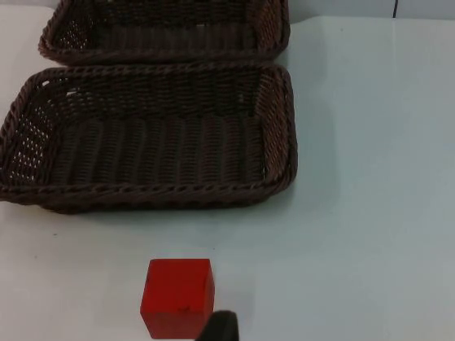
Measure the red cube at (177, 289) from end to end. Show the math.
Real span ≈ 6.6 cm
Endpoints: (177, 259), (177, 338)
Apparent span = 338 - 259 = 79 px
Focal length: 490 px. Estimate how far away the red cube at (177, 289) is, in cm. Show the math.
Distance = focal length * real span / apparent span = 490 * 6.6 / 79 = 40.9 cm
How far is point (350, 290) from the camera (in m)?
0.432
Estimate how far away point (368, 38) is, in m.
0.679
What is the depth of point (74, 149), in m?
0.540
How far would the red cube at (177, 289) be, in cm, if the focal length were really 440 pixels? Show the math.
Distance = focal length * real span / apparent span = 440 * 6.6 / 79 = 36.8 cm
